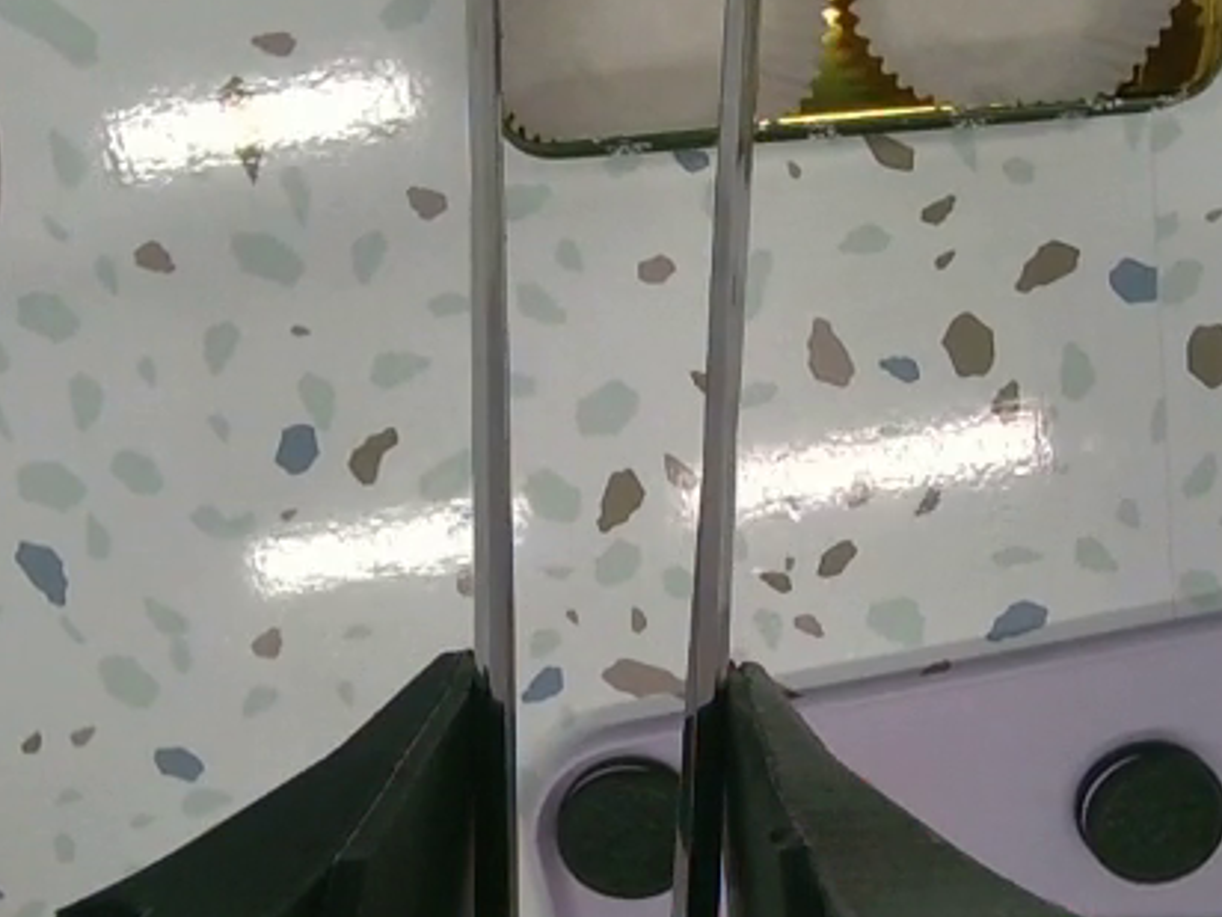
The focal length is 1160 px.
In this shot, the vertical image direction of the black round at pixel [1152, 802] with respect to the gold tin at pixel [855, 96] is down.
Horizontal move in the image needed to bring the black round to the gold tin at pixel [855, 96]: left.
